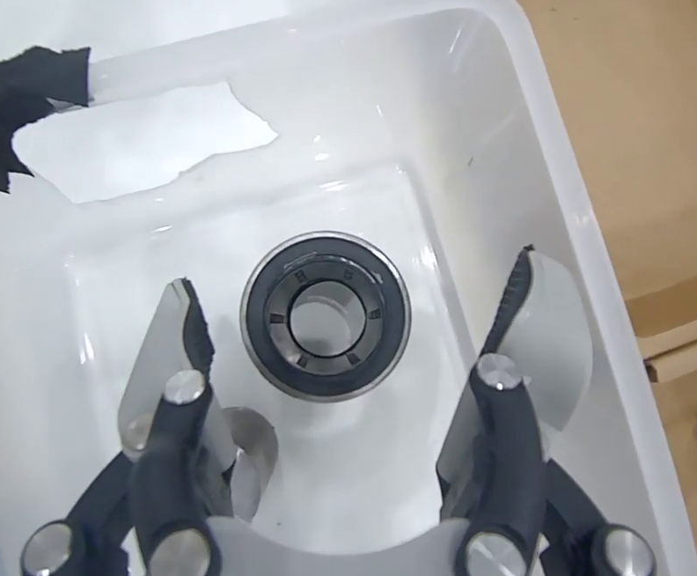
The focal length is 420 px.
camera range to pixel (260, 195):
0.197 m.
camera-to-pixel (559, 375) distance:
0.088 m.
measured depth of pixel (610, 307):
0.100 m.
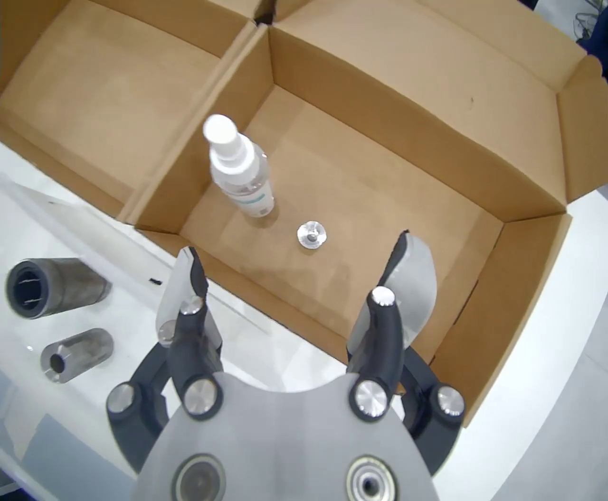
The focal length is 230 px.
camera range to pixel (493, 418):
0.232 m.
camera-to-pixel (485, 32) distance:
0.251 m.
measured depth of the dark metal sleeve at (52, 286):
0.174 m.
